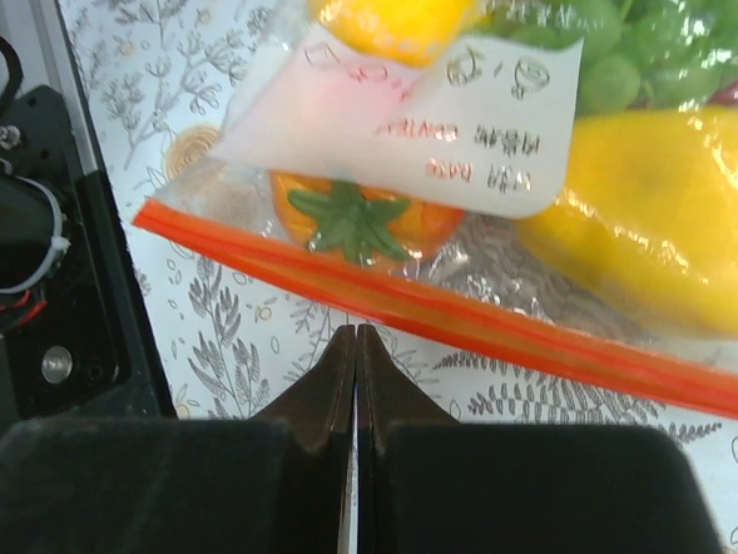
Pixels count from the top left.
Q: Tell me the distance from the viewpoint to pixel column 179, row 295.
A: The camera is 25.7 centimetres from pixel column 179, row 295.
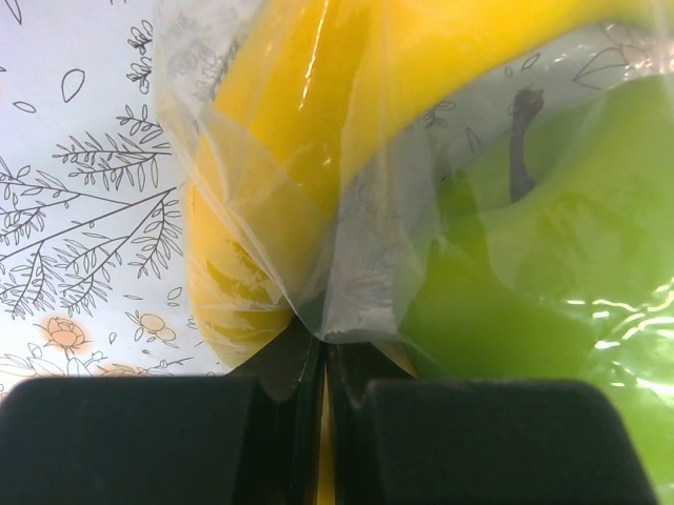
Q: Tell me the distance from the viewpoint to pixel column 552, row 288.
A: The camera is 11.9 centimetres from pixel column 552, row 288.
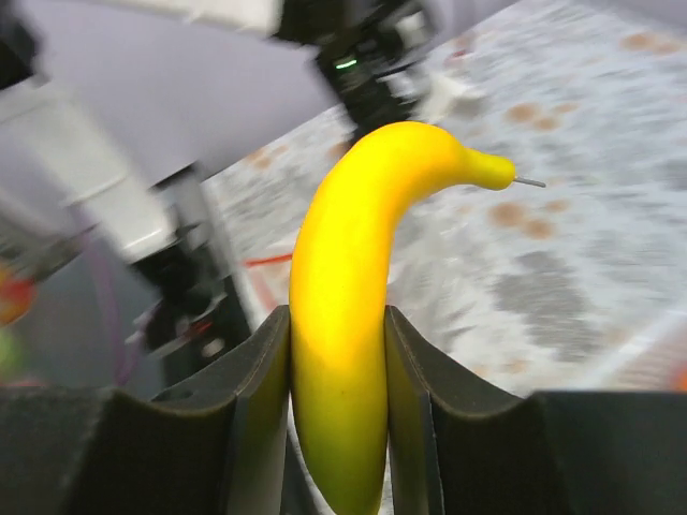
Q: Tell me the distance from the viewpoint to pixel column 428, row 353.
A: The camera is 9.9 centimetres from pixel column 428, row 353.
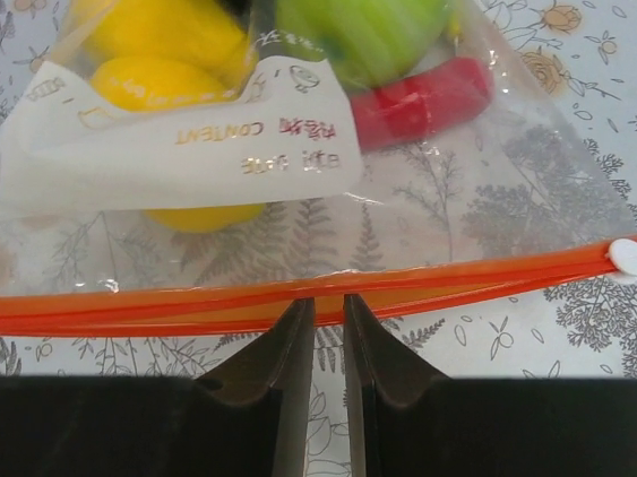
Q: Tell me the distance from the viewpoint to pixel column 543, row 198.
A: The camera is 21.8 centimetres from pixel column 543, row 198.
